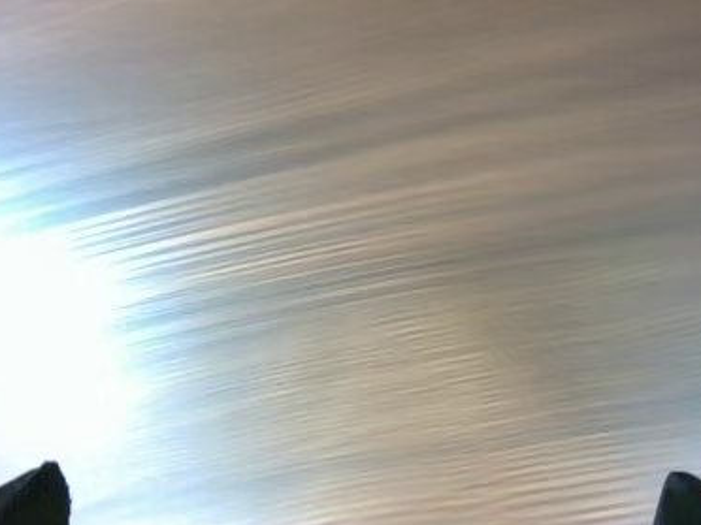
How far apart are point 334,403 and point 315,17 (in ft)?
0.380

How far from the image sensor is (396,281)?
0.607 feet

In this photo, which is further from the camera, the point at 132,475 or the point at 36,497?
the point at 132,475

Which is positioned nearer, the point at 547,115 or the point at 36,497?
the point at 36,497

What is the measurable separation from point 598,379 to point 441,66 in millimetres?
105

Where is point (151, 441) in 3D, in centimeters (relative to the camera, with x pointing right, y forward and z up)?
(-6.3, 19.3, -5.7)

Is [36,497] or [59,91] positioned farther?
[59,91]

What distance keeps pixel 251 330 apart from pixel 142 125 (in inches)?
2.75

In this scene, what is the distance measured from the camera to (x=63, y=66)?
0.184m

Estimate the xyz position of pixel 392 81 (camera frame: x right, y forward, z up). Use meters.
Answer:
(0.013, 0.180, 0.053)

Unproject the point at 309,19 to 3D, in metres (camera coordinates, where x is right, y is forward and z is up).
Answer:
(-0.012, 0.180, 0.071)

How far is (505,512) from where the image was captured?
189 millimetres

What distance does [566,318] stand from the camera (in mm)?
183

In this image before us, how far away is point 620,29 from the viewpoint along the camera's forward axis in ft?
0.577

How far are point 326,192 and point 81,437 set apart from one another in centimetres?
11.0

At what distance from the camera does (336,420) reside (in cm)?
19.0

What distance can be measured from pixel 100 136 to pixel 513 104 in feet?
0.404

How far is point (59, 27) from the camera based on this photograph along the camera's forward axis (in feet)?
0.601

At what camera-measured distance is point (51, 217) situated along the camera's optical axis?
0.188 m

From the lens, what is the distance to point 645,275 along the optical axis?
0.594 feet

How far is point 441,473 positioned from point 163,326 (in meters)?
0.098
